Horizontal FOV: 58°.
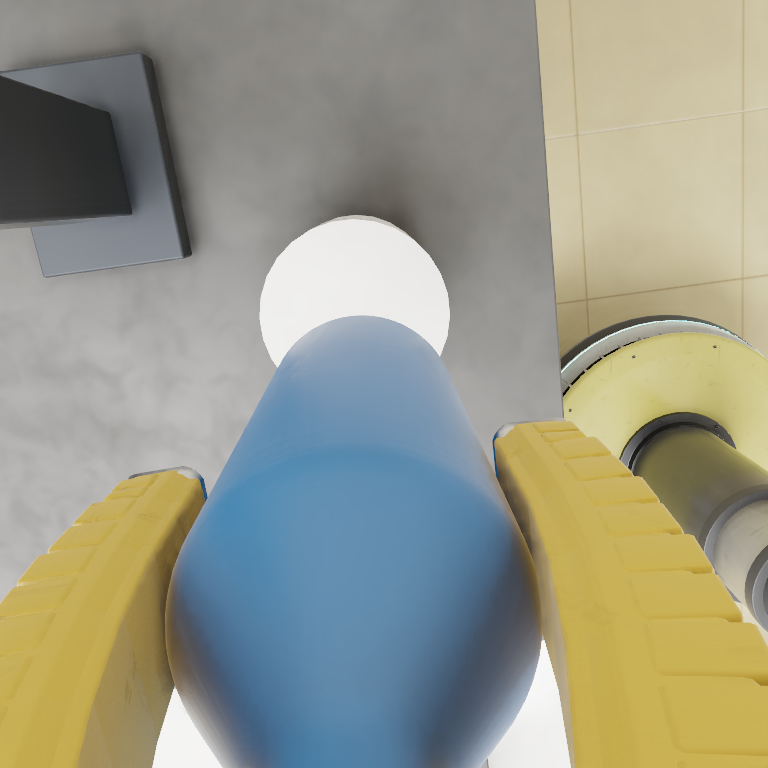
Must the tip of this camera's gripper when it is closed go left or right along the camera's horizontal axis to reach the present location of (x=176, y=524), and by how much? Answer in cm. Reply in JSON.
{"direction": "left", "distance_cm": 3.6}

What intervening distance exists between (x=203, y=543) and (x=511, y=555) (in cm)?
5.3

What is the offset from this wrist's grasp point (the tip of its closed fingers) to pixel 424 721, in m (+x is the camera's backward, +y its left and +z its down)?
(0.073, -0.013, 0.017)

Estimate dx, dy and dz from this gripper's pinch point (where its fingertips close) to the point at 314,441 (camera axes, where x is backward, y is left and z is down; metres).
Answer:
(0.039, 0.006, -0.018)

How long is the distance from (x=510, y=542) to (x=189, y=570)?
0.056m

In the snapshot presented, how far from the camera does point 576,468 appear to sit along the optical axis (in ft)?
0.429

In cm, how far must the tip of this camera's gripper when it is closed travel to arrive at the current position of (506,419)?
33.0

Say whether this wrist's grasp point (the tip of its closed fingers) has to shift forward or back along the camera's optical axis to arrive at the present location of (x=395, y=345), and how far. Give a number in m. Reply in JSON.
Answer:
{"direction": "forward", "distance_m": 0.049}

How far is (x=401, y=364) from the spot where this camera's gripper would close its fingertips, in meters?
0.044

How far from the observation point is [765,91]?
123.0cm

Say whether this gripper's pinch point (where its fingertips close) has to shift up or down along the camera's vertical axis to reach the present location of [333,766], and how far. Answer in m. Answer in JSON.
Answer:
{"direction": "down", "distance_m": 0.017}

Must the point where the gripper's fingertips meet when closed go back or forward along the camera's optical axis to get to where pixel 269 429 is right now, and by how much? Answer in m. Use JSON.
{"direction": "back", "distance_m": 0.019}

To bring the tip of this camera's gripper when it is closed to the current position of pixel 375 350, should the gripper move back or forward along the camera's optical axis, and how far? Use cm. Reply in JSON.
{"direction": "forward", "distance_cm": 3.5}

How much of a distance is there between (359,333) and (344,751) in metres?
0.153

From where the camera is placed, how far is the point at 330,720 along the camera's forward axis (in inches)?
3.50

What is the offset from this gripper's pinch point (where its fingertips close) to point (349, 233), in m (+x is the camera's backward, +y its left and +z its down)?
(-0.184, 0.010, -0.106)

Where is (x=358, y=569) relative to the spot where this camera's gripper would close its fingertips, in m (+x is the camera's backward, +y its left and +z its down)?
(0.062, -0.003, -0.001)

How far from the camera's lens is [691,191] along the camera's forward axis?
127.2 centimetres

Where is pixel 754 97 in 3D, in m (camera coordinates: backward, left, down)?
(-1.232, -0.665, -0.515)

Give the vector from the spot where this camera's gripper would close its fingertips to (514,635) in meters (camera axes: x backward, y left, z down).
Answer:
(0.052, -0.029, 0.013)
